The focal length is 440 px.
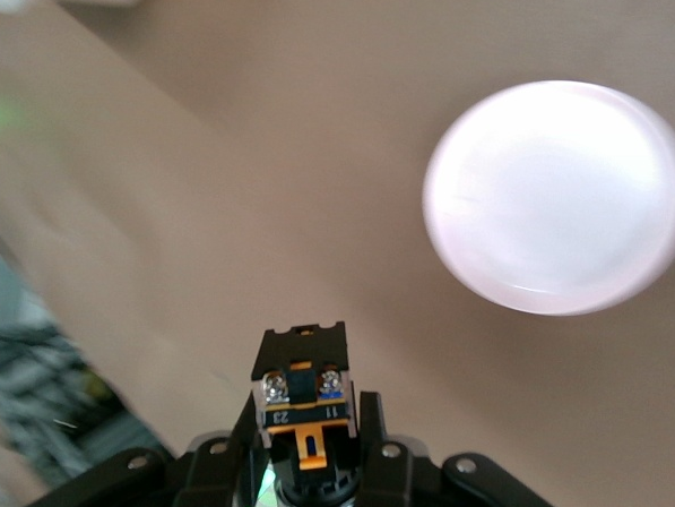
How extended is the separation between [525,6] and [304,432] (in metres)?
0.34

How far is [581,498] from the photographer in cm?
40.7

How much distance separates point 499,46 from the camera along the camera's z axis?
13.15 inches

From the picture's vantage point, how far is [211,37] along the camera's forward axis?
46.7 cm

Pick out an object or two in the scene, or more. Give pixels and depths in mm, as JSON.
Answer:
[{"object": "orange switch", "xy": [305, 393], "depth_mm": 122}, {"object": "pink plate", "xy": [559, 195], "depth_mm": 339}]

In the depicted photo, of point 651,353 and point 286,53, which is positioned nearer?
point 651,353

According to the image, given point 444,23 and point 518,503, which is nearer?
point 518,503

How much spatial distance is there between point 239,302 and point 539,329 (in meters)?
0.36

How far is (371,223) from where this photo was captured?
43.7cm

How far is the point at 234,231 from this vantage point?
535mm

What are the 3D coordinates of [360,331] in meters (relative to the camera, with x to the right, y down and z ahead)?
(0.025, 0.086, 0.483)

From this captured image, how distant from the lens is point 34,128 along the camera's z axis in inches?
27.04

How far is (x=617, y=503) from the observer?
391 mm

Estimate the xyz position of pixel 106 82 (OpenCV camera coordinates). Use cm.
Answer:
(-29.9, -22.2, 57.2)

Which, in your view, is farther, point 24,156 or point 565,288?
point 24,156

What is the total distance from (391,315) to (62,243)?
605mm

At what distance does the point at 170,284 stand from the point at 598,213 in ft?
1.77

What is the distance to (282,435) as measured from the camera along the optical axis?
0.12m
